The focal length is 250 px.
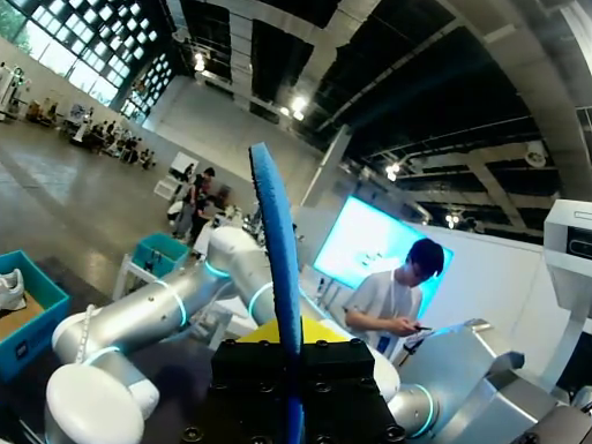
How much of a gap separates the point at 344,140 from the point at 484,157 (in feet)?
12.902

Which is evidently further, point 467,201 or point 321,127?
point 321,127

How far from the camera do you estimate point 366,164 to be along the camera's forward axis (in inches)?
300.79

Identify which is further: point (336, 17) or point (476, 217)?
point (476, 217)

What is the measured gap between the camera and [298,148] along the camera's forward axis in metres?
7.805

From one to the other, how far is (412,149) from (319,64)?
3.313 meters

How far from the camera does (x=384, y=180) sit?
24.937ft

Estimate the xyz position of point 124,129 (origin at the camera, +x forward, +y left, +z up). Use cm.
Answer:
(635.6, 583.6, 314.1)

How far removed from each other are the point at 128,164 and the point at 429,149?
8.975m

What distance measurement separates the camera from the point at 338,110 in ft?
19.876

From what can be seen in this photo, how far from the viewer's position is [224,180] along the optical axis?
6830 millimetres

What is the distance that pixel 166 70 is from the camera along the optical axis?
690.4 centimetres

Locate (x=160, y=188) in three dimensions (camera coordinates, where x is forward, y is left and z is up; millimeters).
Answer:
(6146, 3831, 952)

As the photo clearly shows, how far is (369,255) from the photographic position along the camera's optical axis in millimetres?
1851

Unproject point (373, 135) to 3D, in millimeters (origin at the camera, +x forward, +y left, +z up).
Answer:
(6271, -2151, 2410)

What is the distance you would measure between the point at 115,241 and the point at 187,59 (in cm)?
730.6

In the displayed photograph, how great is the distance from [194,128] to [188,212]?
15.306 ft

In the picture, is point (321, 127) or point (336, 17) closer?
point (336, 17)

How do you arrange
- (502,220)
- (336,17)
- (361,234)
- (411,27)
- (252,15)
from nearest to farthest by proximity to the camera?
(361,234)
(411,27)
(336,17)
(252,15)
(502,220)

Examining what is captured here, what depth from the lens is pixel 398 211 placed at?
25.070 feet

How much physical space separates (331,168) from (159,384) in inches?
268.32

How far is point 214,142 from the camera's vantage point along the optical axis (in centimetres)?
746.9

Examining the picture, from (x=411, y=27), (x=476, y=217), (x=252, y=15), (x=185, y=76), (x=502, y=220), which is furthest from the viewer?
(x=185, y=76)
